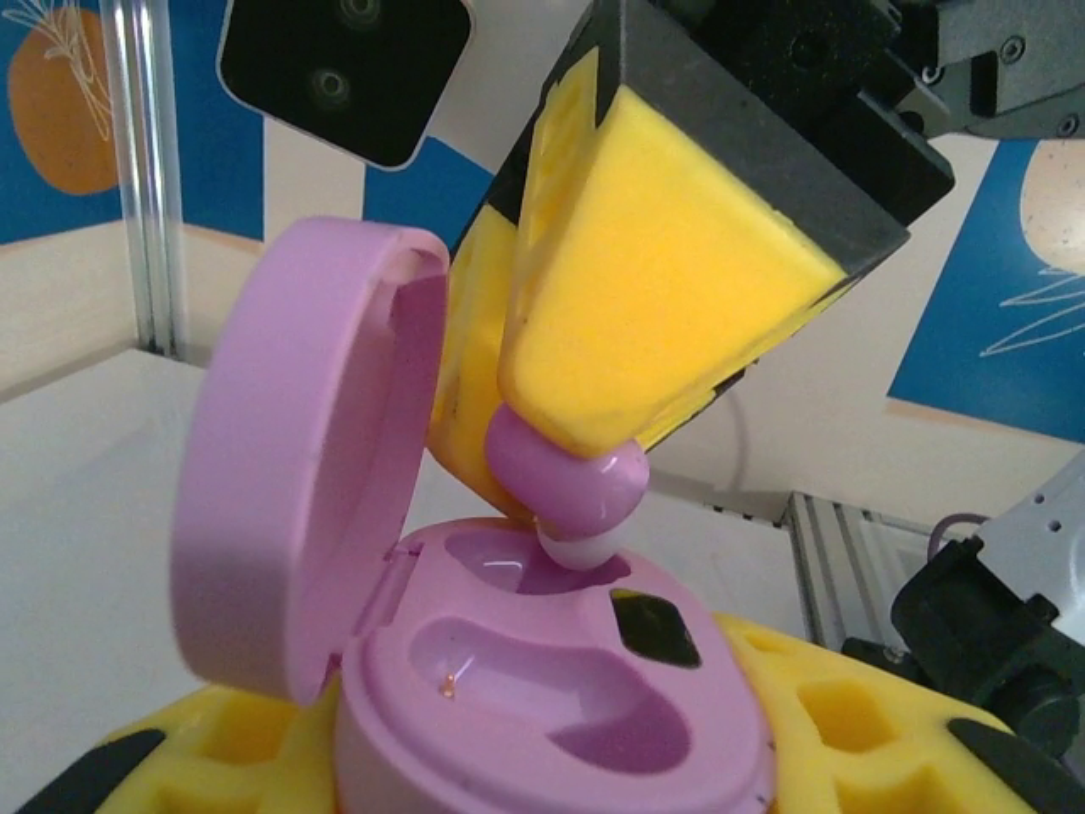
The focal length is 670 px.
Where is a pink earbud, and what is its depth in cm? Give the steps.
Location: (578, 499)
Endpoints: (494, 475), (632, 513)
Size in pixels = √((632 − 494)² + (513 − 475)²) = 143 px
Physical size ≈ 1.7 cm
Distance = focal length × physical size / size in pixels = 670 × 1.7 / 143 = 8.0 cm
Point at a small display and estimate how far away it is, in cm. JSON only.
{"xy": [653, 631], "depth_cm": 6.8}
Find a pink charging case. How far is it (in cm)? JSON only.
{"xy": [514, 682], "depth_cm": 6.2}
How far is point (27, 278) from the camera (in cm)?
60.5
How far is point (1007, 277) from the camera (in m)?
0.569
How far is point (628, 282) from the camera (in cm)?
7.3
